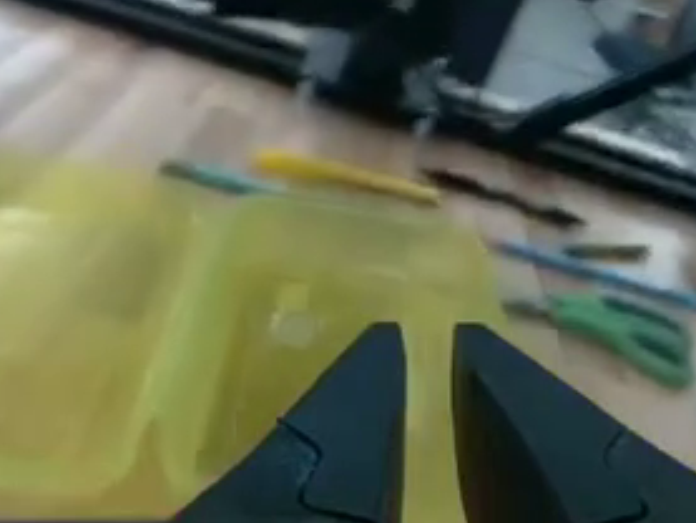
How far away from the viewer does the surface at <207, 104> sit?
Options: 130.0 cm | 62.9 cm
62.9 cm

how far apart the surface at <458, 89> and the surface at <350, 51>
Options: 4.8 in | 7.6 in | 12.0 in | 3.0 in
4.8 in

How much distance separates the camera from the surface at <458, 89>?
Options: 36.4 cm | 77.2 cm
77.2 cm

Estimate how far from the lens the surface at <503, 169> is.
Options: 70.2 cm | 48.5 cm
70.2 cm

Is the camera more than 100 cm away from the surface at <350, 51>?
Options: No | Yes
No

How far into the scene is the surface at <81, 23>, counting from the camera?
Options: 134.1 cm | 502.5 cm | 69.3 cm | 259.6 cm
69.3 cm

